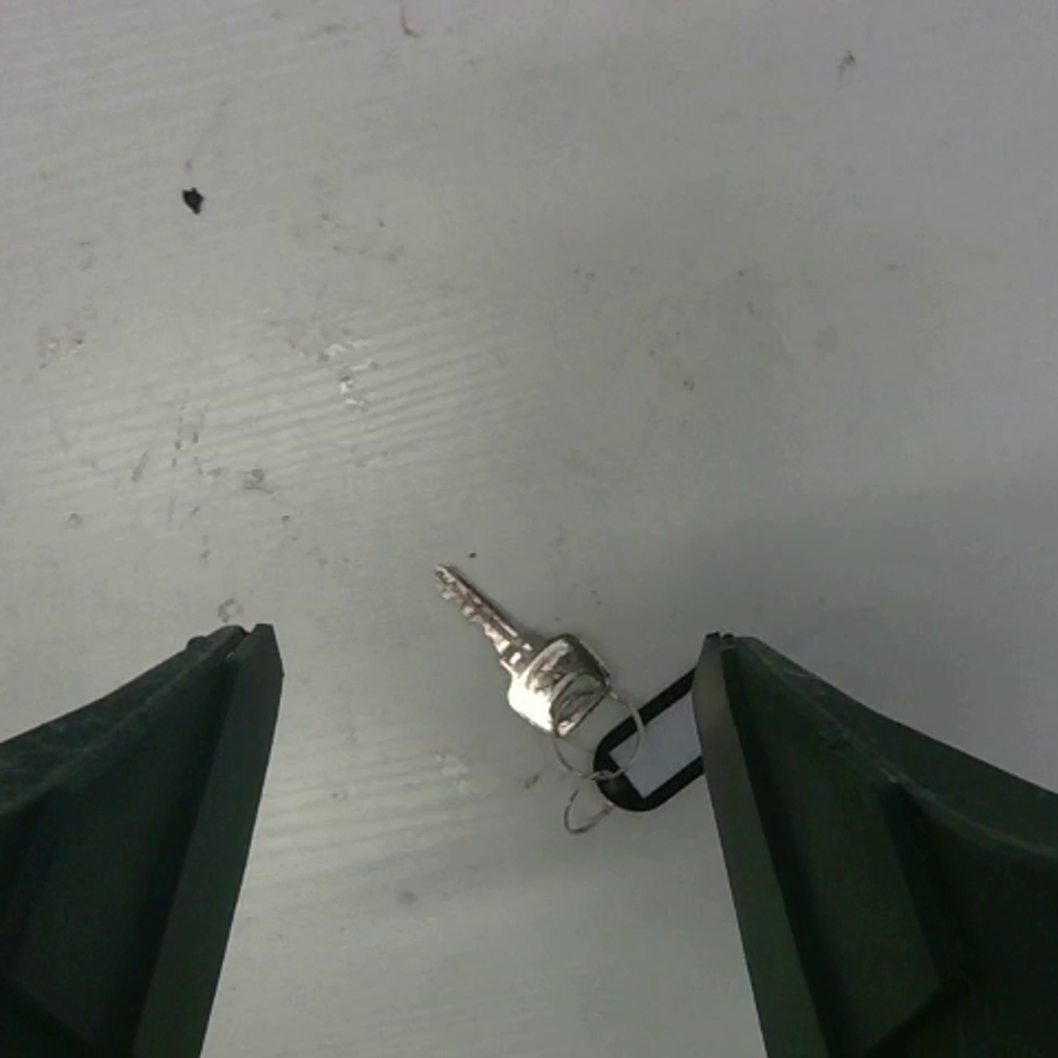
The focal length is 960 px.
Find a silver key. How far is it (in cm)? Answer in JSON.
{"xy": [558, 673], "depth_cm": 24.5}
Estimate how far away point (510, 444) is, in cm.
24.5
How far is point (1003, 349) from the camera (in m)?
0.24
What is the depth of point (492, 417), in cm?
24.5
